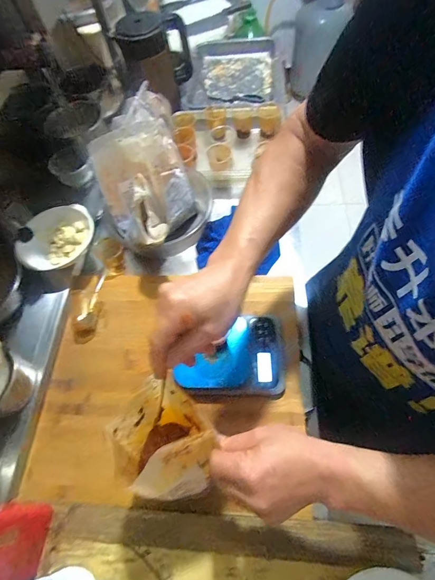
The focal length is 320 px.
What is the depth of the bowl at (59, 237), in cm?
72.6
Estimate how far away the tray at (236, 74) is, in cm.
110.2
